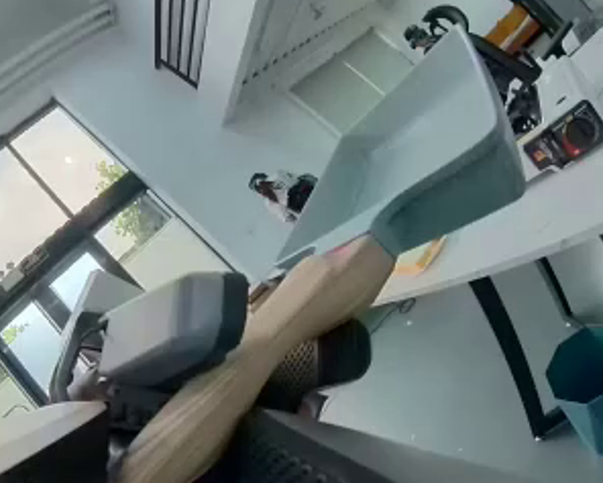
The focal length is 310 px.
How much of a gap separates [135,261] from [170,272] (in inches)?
15.73

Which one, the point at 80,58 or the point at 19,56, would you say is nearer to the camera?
the point at 19,56

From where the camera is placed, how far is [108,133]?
297.0 centimetres

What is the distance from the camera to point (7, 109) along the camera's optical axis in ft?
7.99

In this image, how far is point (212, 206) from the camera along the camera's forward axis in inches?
126.30

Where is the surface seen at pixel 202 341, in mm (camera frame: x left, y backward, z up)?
(26, -79, -28)

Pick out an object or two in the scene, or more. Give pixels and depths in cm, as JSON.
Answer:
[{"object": "handle", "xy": [235, 376], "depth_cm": 9.2}]

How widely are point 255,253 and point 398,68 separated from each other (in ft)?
13.35

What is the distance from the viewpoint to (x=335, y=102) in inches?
169.98

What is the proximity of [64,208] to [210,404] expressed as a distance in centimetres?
364.2

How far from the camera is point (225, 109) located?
10.864 feet

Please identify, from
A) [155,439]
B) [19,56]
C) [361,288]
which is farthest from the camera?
[19,56]

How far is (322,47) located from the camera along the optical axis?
4.53 m

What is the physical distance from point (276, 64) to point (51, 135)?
3.17m

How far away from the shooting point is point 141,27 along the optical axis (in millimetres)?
3080

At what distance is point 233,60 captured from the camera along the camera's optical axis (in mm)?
2736

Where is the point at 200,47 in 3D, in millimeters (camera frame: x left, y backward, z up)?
(943, -2977, 2151)
